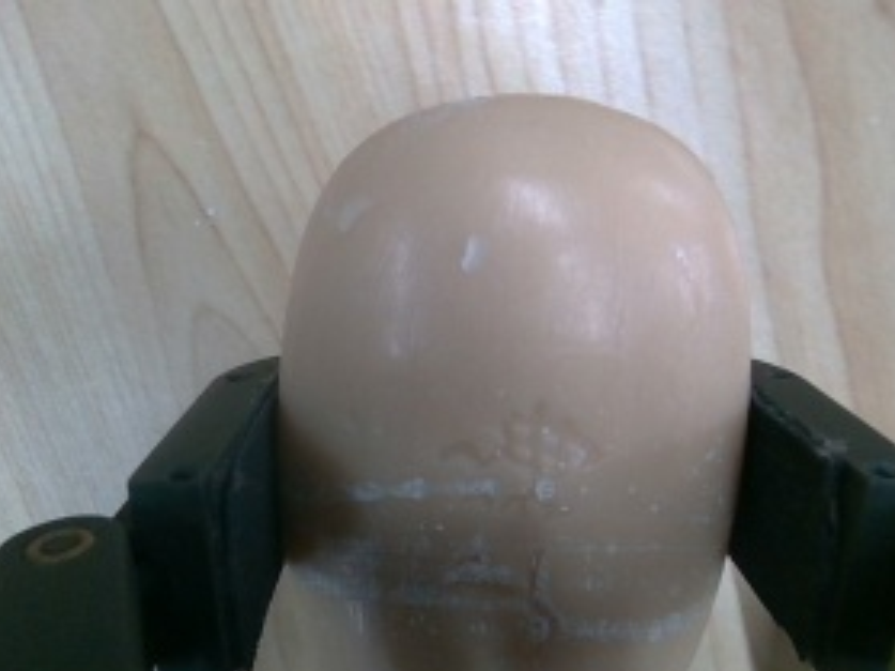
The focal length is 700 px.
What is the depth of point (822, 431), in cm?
7.7
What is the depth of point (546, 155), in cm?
7.3
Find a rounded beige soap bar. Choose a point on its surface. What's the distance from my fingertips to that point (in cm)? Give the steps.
Where the fingertips would meet: at (515, 425), depth ≈ 11.2 cm
Rounded beige soap bar: at (514, 386), depth ≈ 7.3 cm
Forward = object depth - fingertip depth = 7.3 - 11.2 = -3.9 cm
Right of the fingertips ≈ -0.3 cm
Down from the fingertips ≈ -0.6 cm
Total distance = √(forward² + right² + down²) = √((-3.9)² + (-0.3)² + (-0.6)²) = 4.0 cm
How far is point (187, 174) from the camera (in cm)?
12.0
